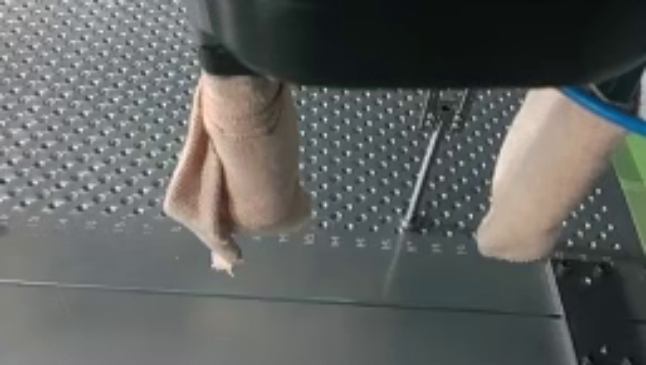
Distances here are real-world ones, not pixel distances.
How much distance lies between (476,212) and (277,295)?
18.3 cm

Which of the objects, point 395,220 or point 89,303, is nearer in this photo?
point 89,303

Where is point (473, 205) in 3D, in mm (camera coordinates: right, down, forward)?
(125, 19, 627)

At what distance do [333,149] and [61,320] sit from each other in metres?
0.256

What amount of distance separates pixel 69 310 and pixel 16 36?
304mm

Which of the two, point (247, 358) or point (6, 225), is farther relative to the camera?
point (6, 225)

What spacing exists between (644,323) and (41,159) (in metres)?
0.476

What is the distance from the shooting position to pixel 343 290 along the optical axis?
0.555 m

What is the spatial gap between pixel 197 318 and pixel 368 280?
126 mm

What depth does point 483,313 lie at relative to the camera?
1.822 ft

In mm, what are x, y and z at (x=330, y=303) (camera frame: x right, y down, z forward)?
(6, 86, 547)

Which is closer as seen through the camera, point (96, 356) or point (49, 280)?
point (96, 356)

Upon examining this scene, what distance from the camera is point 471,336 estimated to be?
540 millimetres

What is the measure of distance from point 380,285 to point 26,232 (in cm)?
25.6

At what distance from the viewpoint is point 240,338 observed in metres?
0.518

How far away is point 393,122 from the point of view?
26.93 inches

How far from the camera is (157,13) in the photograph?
2.461 ft

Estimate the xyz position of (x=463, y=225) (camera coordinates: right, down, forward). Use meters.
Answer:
(0.113, 0.034, 0.611)

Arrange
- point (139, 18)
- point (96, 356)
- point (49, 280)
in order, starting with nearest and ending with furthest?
point (96, 356), point (49, 280), point (139, 18)

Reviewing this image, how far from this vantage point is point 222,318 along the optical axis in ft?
1.729

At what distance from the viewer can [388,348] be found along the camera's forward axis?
0.526m

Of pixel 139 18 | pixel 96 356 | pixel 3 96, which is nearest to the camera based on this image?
pixel 96 356

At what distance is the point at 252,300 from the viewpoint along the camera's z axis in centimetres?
53.9
